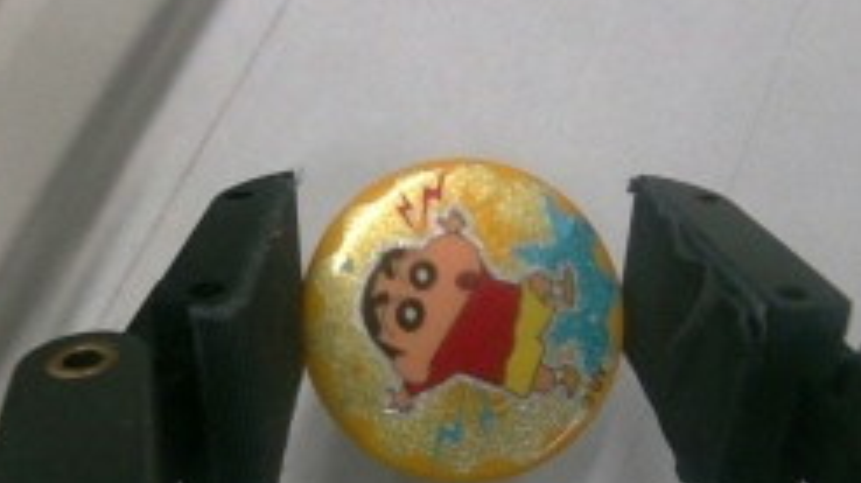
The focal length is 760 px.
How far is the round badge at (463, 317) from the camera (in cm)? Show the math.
Physical size ≈ 3.9 cm
Opposite edges: (463, 162), (463, 481)
Size in pixels = 481 − 162 = 319 px
Depth = focal length × physical size ÷ size in pixels = 760 × 3.9 ÷ 319 = 9.3 cm
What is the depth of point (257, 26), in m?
0.145
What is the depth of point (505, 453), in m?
0.092
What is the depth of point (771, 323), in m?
0.073
